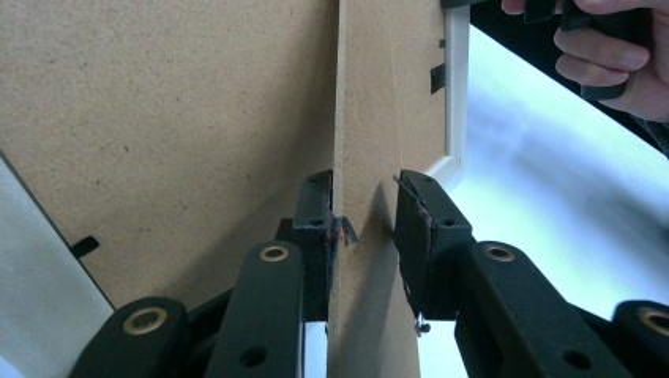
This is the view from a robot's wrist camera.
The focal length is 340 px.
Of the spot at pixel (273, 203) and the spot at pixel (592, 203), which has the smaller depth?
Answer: the spot at pixel (273, 203)
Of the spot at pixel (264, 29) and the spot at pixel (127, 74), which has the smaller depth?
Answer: the spot at pixel (127, 74)
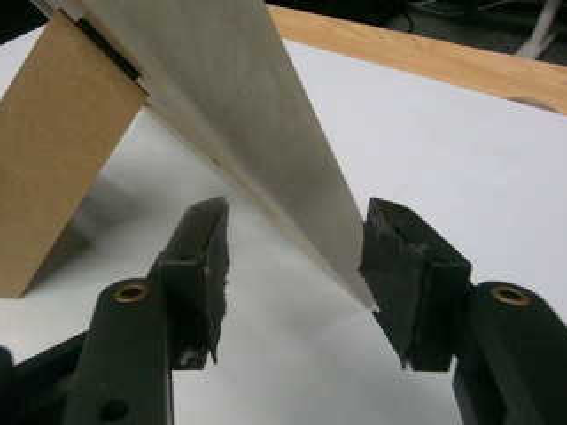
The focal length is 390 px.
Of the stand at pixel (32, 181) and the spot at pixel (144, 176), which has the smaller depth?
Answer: the stand at pixel (32, 181)
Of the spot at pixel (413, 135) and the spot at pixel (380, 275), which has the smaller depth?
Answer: the spot at pixel (380, 275)
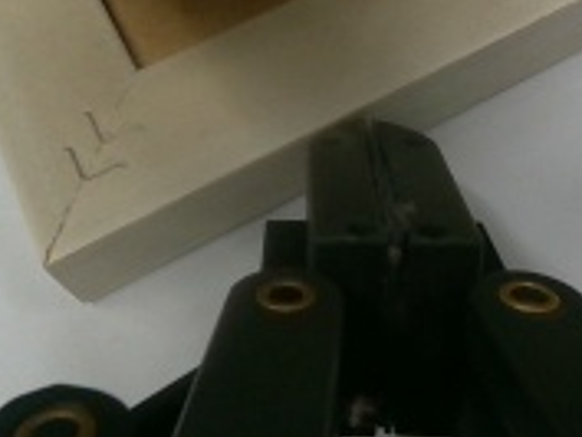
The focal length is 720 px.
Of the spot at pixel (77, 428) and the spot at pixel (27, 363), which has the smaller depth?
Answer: the spot at pixel (77, 428)
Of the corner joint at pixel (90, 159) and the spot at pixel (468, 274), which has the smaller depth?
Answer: the spot at pixel (468, 274)
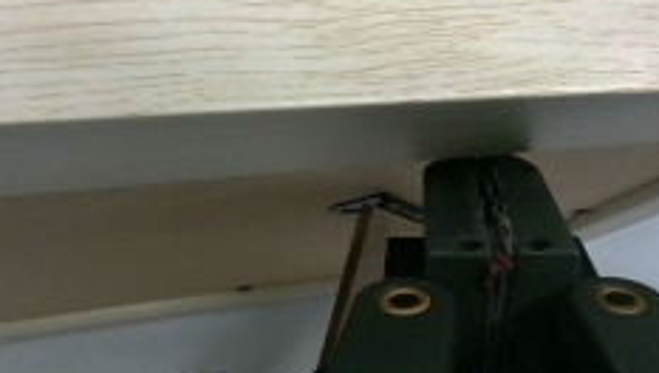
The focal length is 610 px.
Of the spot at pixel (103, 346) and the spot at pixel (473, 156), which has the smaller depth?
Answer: the spot at pixel (473, 156)
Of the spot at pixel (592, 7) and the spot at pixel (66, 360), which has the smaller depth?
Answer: the spot at pixel (592, 7)
